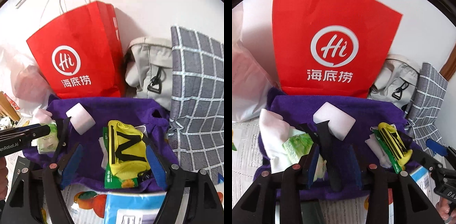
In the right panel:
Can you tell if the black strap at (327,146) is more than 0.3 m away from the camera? nope
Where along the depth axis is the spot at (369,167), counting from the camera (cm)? 7.5 cm
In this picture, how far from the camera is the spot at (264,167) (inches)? 4.5 in
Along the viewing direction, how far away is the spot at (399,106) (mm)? 308 mm
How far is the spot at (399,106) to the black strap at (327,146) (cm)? 25.7 cm
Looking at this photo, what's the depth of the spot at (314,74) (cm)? 20.3 cm
